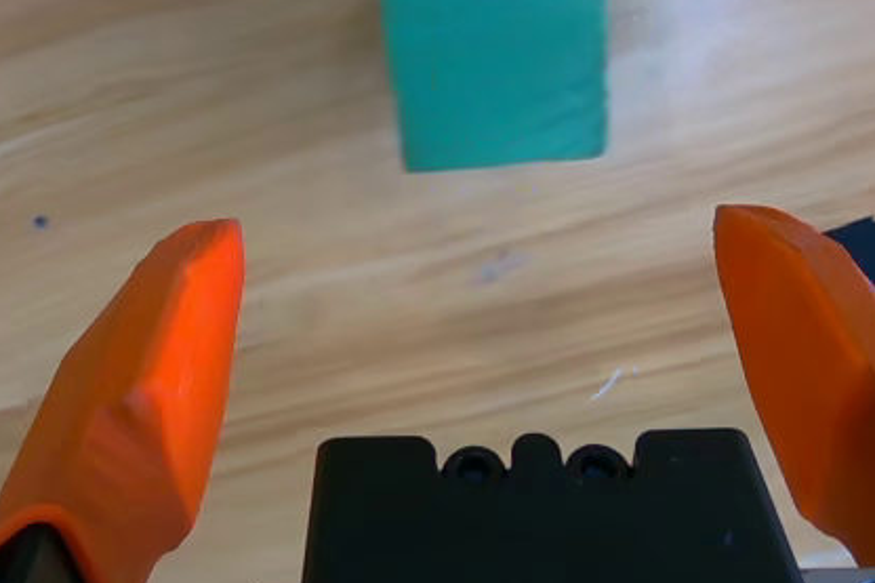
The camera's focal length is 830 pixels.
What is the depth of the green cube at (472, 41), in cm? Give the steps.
True size ≈ 4.0 cm
Endpoints: (385, 49), (608, 30)
Apparent size = √((608 - 385)² + (49 - 30)²) = 224 px
Distance from the camera = focal length · true size / apparent size = 830 · 4.0 / 224 = 14.8 cm
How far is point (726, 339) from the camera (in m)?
0.233
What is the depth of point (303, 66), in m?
0.197
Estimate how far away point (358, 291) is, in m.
0.227
